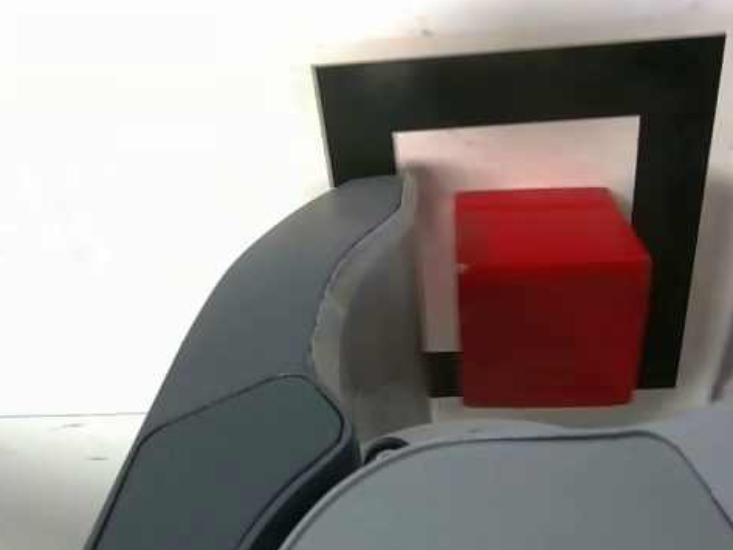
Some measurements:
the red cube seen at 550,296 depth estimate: 0.124 meters
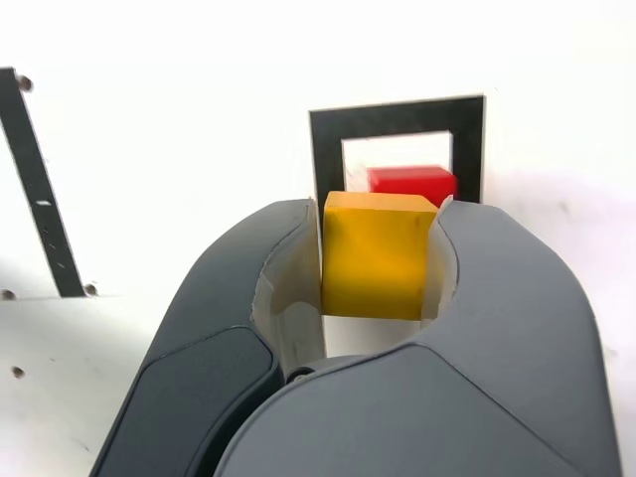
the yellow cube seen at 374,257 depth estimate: 0.123 meters
